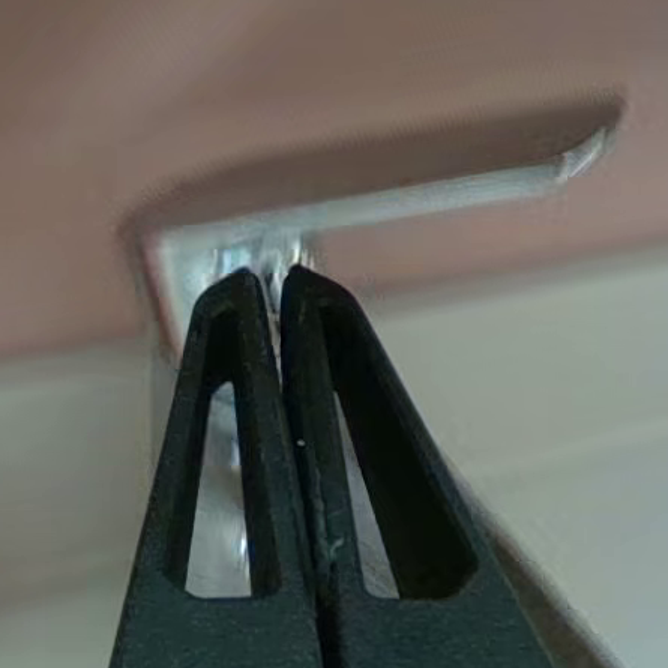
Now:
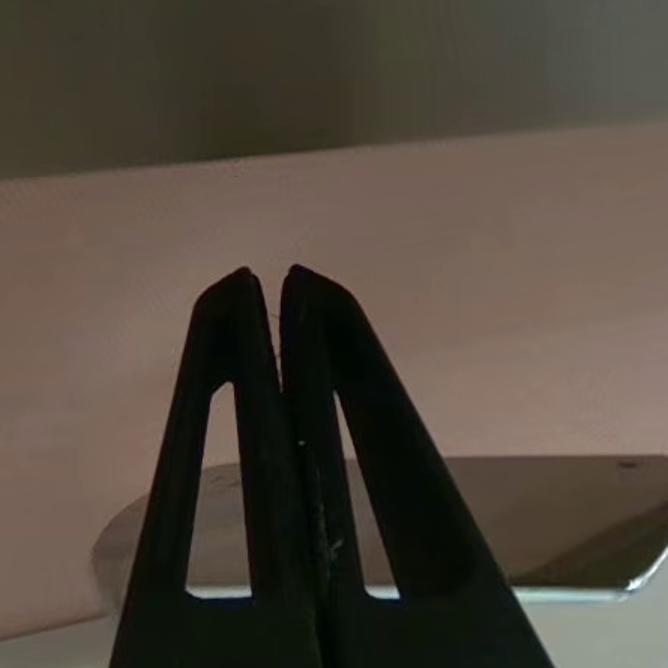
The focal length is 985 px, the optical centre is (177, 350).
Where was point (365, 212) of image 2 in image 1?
out of view
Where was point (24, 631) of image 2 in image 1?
[61, 345]
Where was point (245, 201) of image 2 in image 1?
out of view
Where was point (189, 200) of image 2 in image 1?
out of view
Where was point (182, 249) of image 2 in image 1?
out of view
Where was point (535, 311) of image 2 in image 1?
[520, 59]
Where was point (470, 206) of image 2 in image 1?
out of view
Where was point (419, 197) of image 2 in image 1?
out of view
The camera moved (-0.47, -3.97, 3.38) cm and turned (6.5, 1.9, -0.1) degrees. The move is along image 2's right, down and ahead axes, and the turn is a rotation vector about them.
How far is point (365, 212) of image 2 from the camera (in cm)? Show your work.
In image 1: out of view, so can't triangulate
Depth by eye ≈ 22.0 cm
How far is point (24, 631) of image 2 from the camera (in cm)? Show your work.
In image 1: (61, 345)
Lens distortion: small
Without the rotation = (61, 345) rotated by (-6.5, -1.9, 0.1) degrees = (27, 457)
Parallax in y = 457 - 631 = -174 px
Pixels from centre = 457 - 350 = 107 px
Depth = (focal length * move down - pixels from centre * move ahead) / parallax = (985 * (-3.97) - 107 * 3.38) / (-174) = (-3910.45 - 361.66) / (-174) = -4272.11 / (-174) = 24.6 cm
